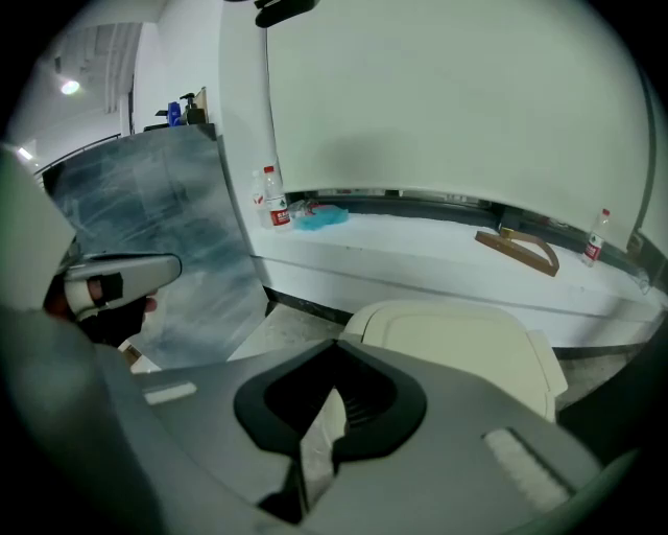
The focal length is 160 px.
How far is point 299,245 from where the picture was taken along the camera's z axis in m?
0.485

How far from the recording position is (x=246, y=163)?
1.551 feet

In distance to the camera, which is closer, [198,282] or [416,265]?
[416,265]

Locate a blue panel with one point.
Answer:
(157, 240)

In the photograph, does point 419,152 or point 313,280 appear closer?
point 419,152

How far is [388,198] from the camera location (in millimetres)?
599

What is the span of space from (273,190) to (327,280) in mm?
343

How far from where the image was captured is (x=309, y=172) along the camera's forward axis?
0.551 metres

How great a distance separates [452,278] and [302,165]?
2.047 feet

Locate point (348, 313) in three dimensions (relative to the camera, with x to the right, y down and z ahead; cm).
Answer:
(4.3, 18.9, 58.2)

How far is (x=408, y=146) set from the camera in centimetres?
38.0

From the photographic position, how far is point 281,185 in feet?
1.568

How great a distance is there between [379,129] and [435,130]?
0.543ft

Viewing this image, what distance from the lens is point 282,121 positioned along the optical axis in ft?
1.530

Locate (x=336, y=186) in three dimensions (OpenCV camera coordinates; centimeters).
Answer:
(0.0, -28.4, 54.2)

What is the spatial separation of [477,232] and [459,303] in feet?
0.727

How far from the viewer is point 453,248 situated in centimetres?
35.6

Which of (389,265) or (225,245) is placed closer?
(389,265)
